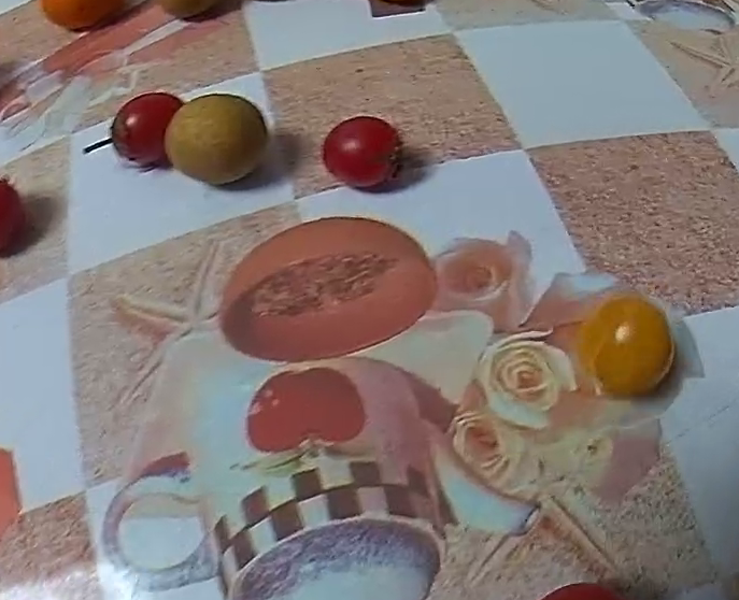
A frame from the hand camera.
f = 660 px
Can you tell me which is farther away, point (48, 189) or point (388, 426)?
Farther: point (48, 189)
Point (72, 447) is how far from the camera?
It's about 5.7 inches away.
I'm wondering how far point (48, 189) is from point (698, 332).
Best guess: 7.6 inches.
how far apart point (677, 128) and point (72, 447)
~7.6 inches
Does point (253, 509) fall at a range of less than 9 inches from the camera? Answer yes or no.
Yes.
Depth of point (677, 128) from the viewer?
It's roughly 7.5 inches from the lens.
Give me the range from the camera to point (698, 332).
6.0 inches from the camera.
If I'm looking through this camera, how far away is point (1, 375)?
Close to 6.2 inches.
